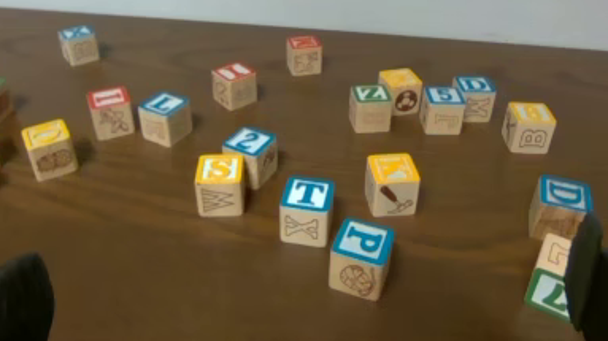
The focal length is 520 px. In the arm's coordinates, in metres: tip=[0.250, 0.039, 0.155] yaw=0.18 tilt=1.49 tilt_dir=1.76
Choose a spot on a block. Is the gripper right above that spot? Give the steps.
Block: at (362, 246)
Where the gripper would land: below the image
Gap right in the image ≈ 0.028 m
Gap up in the image ≈ 0.144 m
Image right, in the arm's axes = (cos(yaw), sin(yaw)) = (cos(0.18), sin(0.18)) = (0.984, 0.179)
Image up, in the arm's axes = (-sin(yaw), cos(yaw)) = (-0.179, 0.984)
Move = gap right · image right + gap up · image up = 0.028 · (0.984, 0.179) + 0.144 · (-0.179, 0.984) = (0.002, 0.147) m
Goal = tip + move = (0.250, 0.039) + (0.002, 0.147) = (0.252, 0.186) m
Distance to move = √(0.002² + 0.147²) = 0.147 m
Lined up (within 0.02 m)? 0.147 ≥ 0.02, so no
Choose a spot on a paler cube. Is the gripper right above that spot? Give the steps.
Paler cube: at (253, 143)
Where the gripper would land: below the image
Gap right in the image ≈ -0.042 m
Gap up in the image ≈ 0.240 m
Image right, in the arm's axes = (cos(yaw), sin(yaw)) = (cos(0.18), sin(0.18)) = (0.984, 0.179)
Image up, in the arm's axes = (-sin(yaw), cos(yaw)) = (-0.179, 0.984)
Move = gap right · image right + gap up · image up = -0.042 · (0.984, 0.179) + 0.240 · (-0.179, 0.984) = (-0.084, 0.229) m
Goal = tip + move = (0.250, 0.039) + (-0.084, 0.229) = (0.166, 0.268) m
Distance to move = √((-0.084)² + 0.229²) = 0.244 m
Lined up (within 0.02 m)? 0.244 ≥ 0.02, so no
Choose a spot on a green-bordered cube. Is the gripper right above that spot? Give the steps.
Green-bordered cube: at (369, 95)
Where the gripper would land: below the image
Gap right in the image ≈ 0.046 m
Gap up in the image ≈ 0.310 m
Image right, in the arm's axes = (cos(yaw), sin(yaw)) = (cos(0.18), sin(0.18)) = (0.984, 0.179)
Image up, in the arm's axes = (-sin(yaw), cos(yaw)) = (-0.179, 0.984)
Move = gap right · image right + gap up · image up = 0.046 · (0.984, 0.179) + 0.310 · (-0.179, 0.984) = (-0.010, 0.313) m
Goal = tip + move = (0.250, 0.039) + (-0.010, 0.313) = (0.240, 0.352) m
Distance to move = √((-0.010)² + 0.313²) = 0.313 m
Lined up (within 0.02 m)? 0.313 ≥ 0.02, so no
